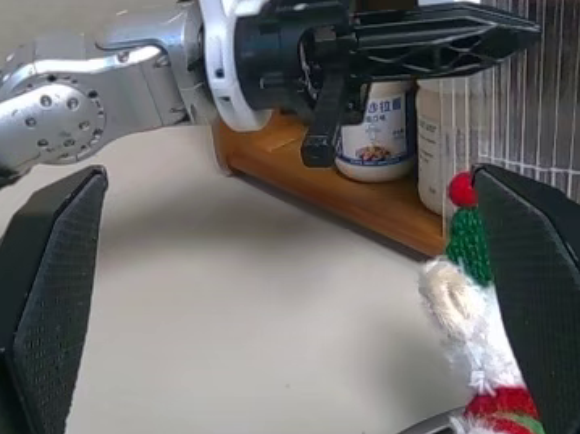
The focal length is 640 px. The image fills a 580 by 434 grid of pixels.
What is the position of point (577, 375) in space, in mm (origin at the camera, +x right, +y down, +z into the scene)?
(34, 18, 79)

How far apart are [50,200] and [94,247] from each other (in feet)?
0.046

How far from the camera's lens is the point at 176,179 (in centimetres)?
51.4

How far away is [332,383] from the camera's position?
322 millimetres

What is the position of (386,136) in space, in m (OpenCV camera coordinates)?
(0.063, -0.053, 0.417)

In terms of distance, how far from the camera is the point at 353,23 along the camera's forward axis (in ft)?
0.826

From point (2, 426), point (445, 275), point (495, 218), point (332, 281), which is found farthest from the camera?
point (332, 281)

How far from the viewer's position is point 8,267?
0.076 meters

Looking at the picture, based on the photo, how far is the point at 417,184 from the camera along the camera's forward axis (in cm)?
42.8

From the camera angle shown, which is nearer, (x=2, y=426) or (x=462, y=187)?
(x=2, y=426)

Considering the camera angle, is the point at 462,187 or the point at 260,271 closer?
the point at 462,187

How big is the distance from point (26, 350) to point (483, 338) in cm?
17.8

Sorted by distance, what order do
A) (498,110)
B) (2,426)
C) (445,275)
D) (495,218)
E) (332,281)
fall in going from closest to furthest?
(2,426) → (495,218) → (445,275) → (498,110) → (332,281)

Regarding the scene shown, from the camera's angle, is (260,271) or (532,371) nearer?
(532,371)

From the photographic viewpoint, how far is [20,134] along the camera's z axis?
0.278 metres

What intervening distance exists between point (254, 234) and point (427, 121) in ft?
0.473

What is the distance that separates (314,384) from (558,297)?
0.817 ft

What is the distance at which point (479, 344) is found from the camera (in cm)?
22.1

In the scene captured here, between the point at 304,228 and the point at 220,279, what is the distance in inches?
2.85

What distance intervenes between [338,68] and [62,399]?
20.1 cm

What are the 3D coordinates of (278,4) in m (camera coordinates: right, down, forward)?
(-0.005, -0.089, 0.259)

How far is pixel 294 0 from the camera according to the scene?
252 millimetres

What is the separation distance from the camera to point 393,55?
0.249 metres
